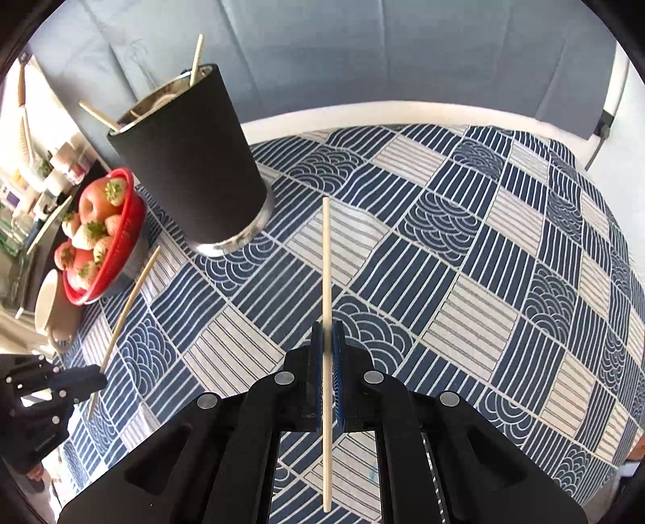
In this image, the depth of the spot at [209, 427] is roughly 5 cm.
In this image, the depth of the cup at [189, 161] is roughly 15 cm.
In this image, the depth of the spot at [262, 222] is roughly 25 cm.
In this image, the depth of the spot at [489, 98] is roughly 29 cm.
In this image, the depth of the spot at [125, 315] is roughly 22 cm.
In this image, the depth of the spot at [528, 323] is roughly 17 cm.
